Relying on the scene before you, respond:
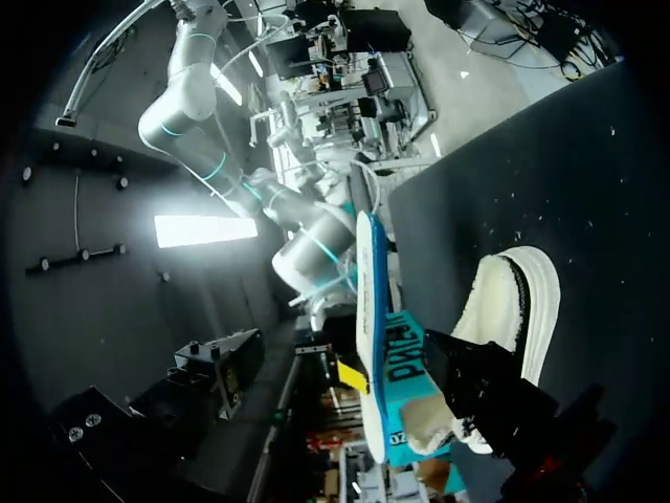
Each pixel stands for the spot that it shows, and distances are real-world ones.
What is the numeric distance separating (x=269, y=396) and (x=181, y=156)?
3.92m

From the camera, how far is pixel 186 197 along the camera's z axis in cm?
245.6

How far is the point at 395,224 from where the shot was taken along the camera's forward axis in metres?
0.68

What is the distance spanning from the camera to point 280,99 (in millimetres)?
1453

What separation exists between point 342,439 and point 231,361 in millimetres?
3042

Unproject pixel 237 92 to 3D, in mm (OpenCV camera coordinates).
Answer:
(-2066, -3267, 3105)

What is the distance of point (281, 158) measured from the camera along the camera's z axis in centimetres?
445.4

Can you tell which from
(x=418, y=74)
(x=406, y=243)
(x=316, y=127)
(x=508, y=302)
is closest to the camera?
(x=508, y=302)

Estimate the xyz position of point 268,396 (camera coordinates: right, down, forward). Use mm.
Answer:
(-1253, 2380, 3119)

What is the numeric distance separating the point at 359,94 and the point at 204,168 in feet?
5.79

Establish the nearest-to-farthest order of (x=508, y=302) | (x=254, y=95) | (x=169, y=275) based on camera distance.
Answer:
(x=508, y=302) < (x=169, y=275) < (x=254, y=95)

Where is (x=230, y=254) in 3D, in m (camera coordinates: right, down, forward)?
(-2.001, -0.070, 3.658)

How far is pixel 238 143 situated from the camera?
3855mm

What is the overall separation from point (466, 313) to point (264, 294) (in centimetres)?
506.5

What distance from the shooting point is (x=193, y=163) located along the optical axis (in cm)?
41.2

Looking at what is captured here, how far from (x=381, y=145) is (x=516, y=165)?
3082mm

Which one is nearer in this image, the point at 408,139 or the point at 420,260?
the point at 420,260

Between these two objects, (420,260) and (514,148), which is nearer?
(514,148)

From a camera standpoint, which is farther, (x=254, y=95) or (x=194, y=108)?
(x=254, y=95)

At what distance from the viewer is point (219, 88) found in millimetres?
2629

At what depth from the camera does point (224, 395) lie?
0.202 feet

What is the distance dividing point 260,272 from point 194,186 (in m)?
2.60

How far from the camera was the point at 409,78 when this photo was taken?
4.179 ft
